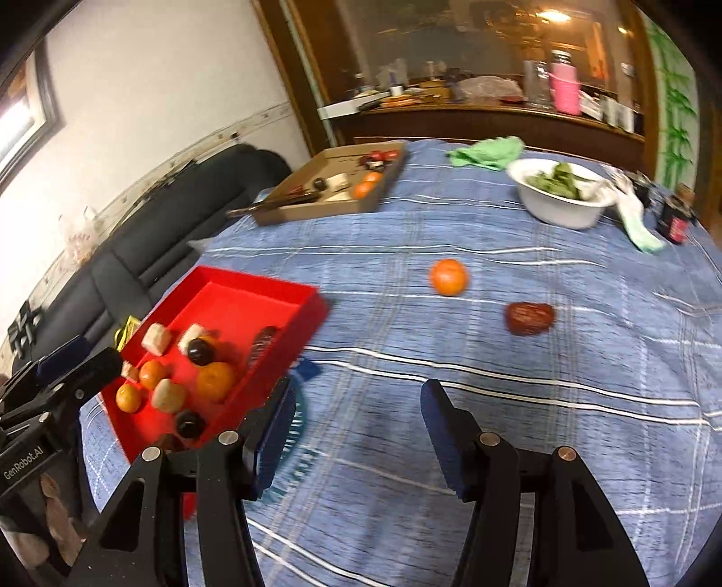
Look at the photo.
distance from camera to the loose mandarin at x=447, y=276?
22.4 centimeters.
Can you measure the loose red date at x=529, y=318 to the loose mandarin at x=447, y=276?
7.7 centimeters.
Check whether the distance from the camera to the loose red date at x=529, y=318 exceeds 8 centimeters. (yes/no)
Yes.
Which is more close to camera, the green cloth at x=485, y=153 or point x=410, y=86?
The green cloth at x=485, y=153.
Give me the range from the camera to point x=553, y=184.
23.6 centimeters.
